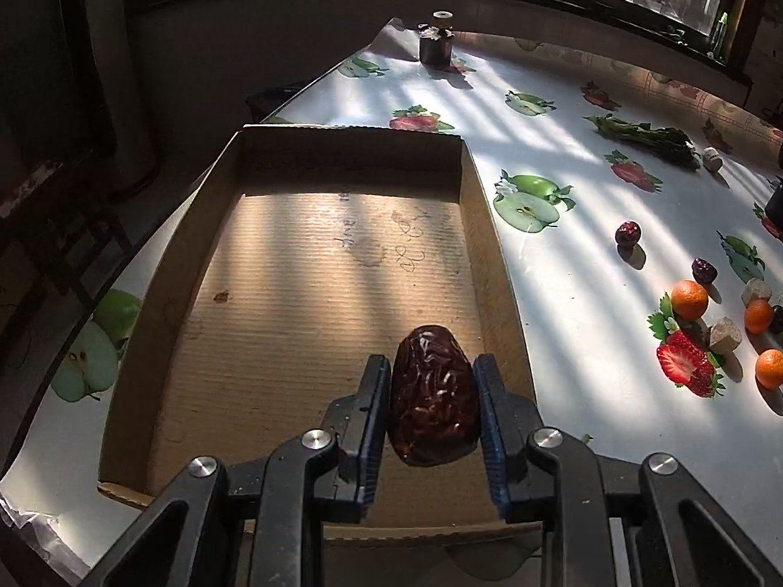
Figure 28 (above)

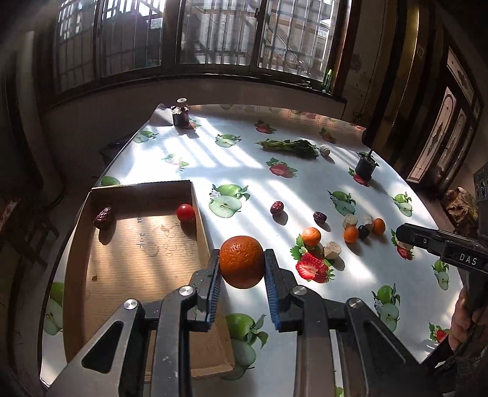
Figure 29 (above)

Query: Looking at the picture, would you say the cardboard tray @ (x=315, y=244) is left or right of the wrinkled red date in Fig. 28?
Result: left
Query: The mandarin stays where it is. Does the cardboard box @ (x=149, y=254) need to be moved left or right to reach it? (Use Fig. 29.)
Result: right
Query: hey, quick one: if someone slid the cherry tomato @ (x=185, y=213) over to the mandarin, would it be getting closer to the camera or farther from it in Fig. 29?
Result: closer
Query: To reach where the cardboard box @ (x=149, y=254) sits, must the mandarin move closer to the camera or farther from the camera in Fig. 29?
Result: farther
